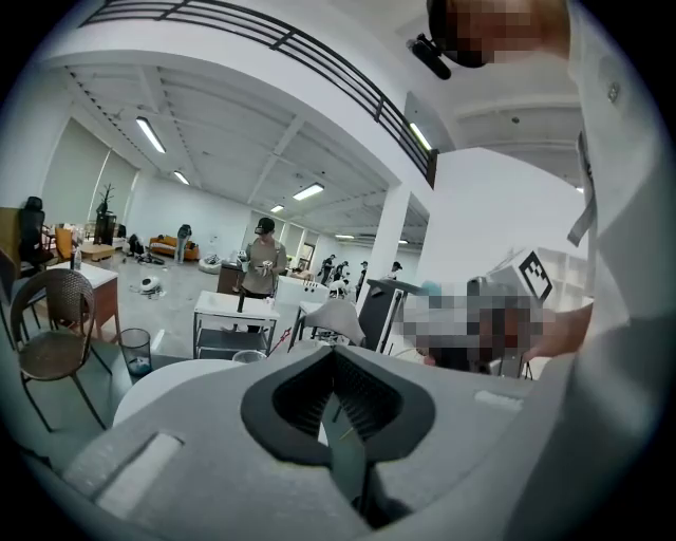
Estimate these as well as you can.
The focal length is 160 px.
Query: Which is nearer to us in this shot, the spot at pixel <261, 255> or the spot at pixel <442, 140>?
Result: spot at pixel <261, 255>
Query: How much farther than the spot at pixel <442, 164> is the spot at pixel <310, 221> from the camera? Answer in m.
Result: 2.74
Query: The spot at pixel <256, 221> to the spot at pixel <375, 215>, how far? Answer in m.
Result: 4.07
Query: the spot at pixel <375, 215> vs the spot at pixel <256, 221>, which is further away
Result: spot at pixel <256, 221>
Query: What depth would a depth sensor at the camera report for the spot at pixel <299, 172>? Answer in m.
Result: 2.84
